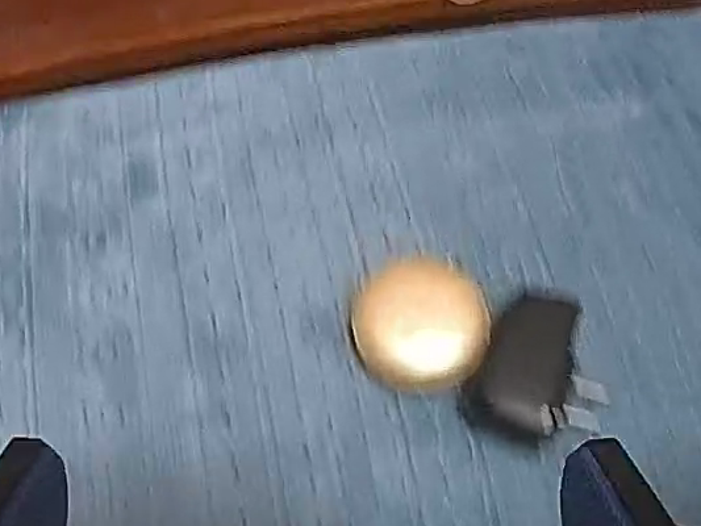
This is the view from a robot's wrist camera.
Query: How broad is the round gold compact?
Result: about 5.4 centimetres
